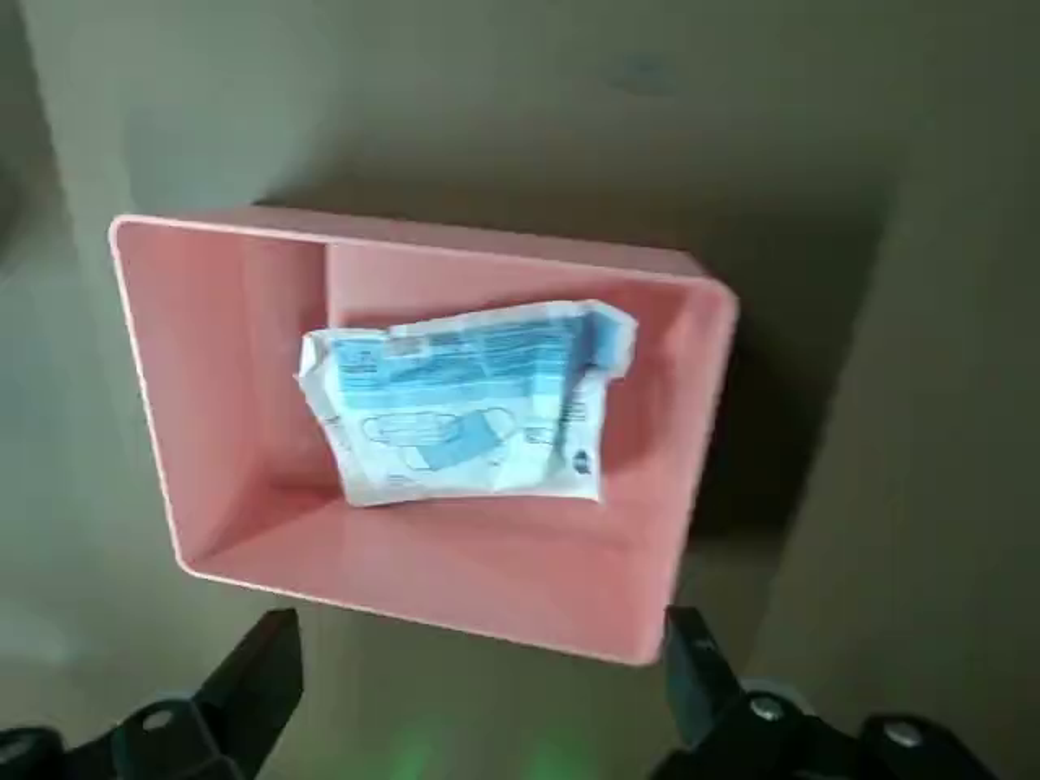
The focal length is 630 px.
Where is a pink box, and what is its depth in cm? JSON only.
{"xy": [225, 288], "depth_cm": 41.7}
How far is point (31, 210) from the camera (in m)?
0.451
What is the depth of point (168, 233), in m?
0.358
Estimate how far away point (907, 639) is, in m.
0.459
